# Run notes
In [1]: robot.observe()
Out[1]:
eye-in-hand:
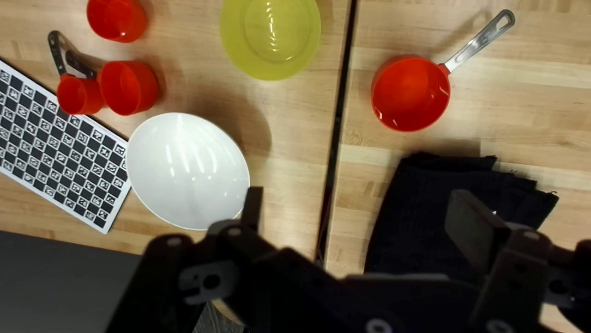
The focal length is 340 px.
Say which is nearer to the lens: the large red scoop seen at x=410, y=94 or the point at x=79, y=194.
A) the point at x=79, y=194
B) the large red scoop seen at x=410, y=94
B) the large red scoop seen at x=410, y=94
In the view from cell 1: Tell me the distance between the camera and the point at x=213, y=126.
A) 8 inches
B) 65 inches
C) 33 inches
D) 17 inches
D) 17 inches
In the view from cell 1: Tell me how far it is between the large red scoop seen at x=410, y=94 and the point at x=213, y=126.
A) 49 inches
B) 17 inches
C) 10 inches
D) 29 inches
C) 10 inches
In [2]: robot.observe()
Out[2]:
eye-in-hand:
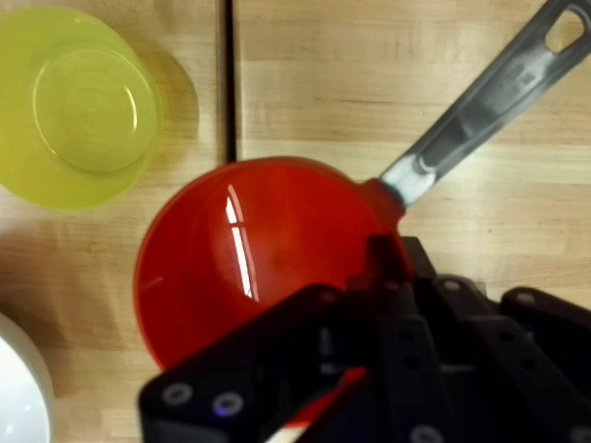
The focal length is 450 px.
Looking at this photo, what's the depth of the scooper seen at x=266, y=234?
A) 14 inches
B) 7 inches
B) 7 inches
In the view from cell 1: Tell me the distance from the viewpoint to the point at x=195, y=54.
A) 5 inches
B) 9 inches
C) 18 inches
C) 18 inches
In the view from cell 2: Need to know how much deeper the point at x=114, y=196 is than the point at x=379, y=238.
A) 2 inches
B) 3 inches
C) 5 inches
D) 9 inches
C) 5 inches
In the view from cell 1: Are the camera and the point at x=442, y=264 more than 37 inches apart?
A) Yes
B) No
B) No
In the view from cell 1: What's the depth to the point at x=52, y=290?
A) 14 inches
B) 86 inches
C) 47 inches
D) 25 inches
D) 25 inches
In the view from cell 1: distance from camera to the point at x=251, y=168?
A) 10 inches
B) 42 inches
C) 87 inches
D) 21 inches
D) 21 inches
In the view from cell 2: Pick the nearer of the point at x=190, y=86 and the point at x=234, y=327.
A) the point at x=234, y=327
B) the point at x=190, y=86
A) the point at x=234, y=327
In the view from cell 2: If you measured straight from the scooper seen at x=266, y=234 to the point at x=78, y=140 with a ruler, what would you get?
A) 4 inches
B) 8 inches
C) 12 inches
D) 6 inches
B) 8 inches
